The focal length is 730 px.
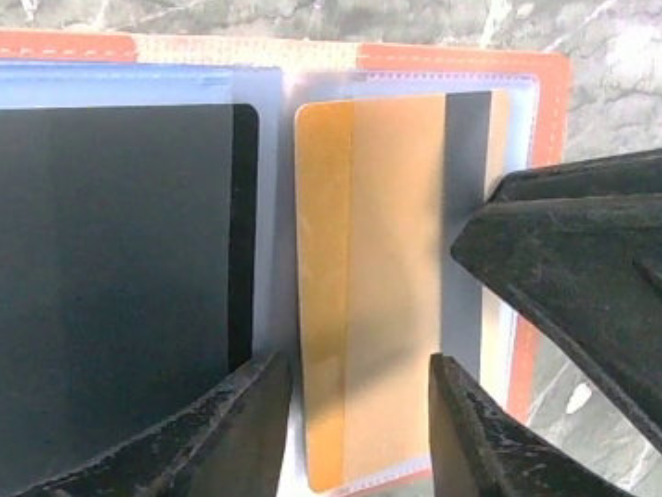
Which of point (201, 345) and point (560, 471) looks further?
point (201, 345)

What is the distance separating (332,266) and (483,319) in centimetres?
4.9

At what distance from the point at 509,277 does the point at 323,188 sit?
1.61 inches

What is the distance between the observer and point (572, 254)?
0.131m

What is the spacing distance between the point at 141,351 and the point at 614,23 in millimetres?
133

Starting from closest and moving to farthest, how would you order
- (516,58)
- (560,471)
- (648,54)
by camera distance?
(560,471) < (516,58) < (648,54)

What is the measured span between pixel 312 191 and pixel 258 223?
0.50 inches

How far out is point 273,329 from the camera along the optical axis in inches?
5.98

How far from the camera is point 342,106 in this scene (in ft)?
0.476

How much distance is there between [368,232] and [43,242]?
6.4cm

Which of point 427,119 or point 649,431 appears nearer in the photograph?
point 649,431

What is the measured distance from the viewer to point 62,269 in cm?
12.7

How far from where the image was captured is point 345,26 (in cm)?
14.1

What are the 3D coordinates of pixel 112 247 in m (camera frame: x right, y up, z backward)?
(-0.038, 0.000, -0.130)

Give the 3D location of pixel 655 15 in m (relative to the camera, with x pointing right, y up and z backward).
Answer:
(0.082, 0.059, -0.180)

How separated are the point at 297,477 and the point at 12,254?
0.083m

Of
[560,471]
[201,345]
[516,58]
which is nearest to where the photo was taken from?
[560,471]

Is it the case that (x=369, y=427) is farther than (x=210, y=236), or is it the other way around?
(x=369, y=427)

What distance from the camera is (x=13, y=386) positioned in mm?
129

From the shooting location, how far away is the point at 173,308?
139mm

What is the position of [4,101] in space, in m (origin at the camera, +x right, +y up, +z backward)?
(-0.050, 0.023, -0.116)

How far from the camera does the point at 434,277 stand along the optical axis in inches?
6.64

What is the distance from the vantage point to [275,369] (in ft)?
0.455
